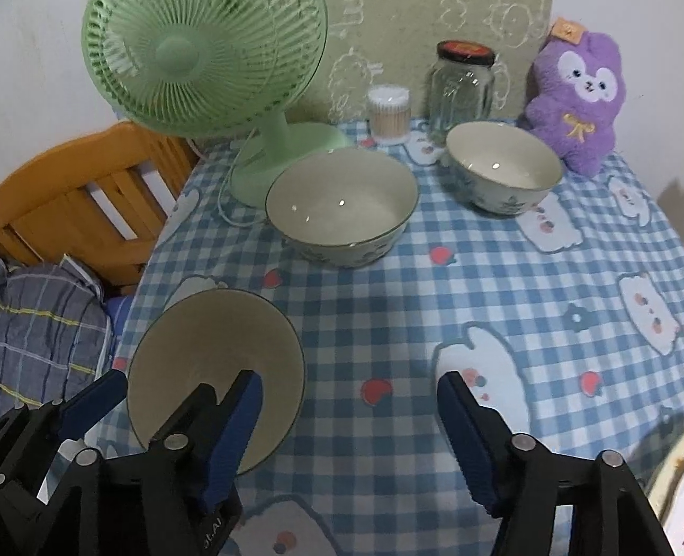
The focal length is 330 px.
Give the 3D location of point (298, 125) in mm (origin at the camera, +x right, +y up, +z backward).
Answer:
(-62, 217, -427)

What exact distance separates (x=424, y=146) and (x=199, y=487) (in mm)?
429

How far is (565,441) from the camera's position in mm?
182

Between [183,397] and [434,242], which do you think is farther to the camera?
[434,242]

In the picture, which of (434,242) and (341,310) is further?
(434,242)

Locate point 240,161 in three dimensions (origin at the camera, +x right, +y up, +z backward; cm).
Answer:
(-13.3, 15.3, -39.4)

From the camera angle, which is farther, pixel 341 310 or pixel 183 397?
pixel 341 310

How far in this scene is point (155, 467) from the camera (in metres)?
0.059

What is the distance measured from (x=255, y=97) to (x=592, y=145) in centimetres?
40.3

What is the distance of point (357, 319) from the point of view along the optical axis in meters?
0.268

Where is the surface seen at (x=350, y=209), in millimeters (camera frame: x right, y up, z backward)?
(8, 65, -303)

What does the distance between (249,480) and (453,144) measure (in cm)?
35.0

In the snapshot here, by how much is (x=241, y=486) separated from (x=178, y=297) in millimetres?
195

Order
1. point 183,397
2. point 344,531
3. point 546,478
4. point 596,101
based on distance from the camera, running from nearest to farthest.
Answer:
1. point 546,478
2. point 344,531
3. point 183,397
4. point 596,101

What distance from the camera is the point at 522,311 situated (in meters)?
0.251

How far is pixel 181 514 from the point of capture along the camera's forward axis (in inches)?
1.88

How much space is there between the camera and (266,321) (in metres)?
0.202

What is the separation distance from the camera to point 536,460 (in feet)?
0.200

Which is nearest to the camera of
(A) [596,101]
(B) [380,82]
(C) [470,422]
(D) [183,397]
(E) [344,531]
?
(C) [470,422]

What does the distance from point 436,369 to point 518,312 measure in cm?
9.2

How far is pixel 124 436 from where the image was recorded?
0.220 m

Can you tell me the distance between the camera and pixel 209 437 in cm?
7.3

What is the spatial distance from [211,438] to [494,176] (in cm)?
34.9
